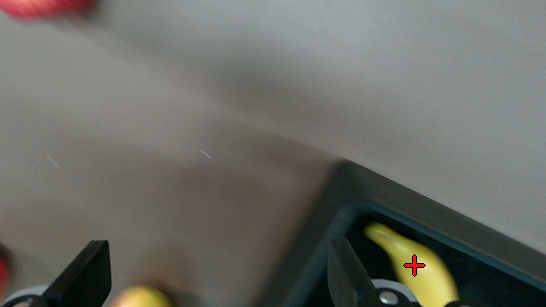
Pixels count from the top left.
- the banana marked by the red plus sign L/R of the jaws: Right.
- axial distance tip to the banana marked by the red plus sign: 129 millimeters.
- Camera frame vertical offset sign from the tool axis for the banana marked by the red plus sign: Down.
